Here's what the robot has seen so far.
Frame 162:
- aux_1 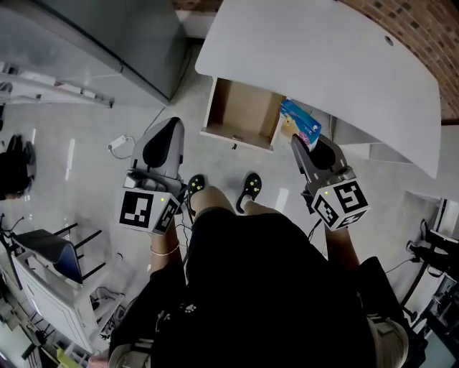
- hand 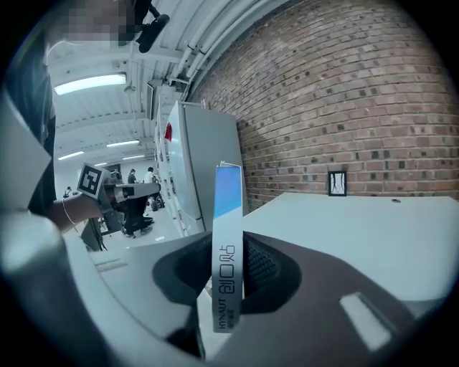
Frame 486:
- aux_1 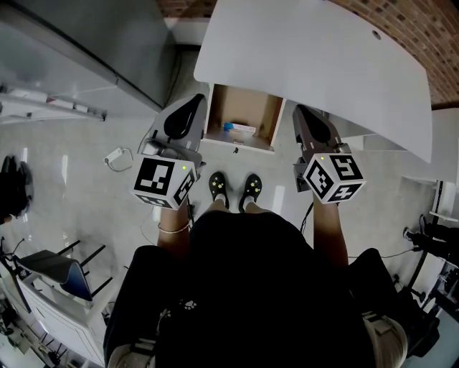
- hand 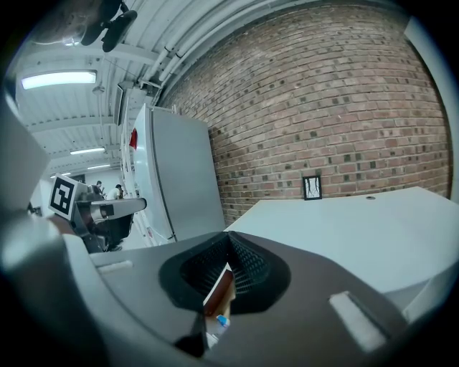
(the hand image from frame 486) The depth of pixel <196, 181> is 785 mm.
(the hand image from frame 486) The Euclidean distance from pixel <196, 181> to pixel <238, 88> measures 839 mm.
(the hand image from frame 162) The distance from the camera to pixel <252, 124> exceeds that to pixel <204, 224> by 149 mm.
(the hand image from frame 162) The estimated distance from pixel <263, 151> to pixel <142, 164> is 5317 mm.
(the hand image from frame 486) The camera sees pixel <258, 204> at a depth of 738 mm.
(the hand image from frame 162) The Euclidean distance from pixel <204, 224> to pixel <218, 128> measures 759 mm.
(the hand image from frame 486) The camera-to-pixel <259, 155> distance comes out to 768 mm.
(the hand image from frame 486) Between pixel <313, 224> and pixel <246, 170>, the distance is 589 mm.
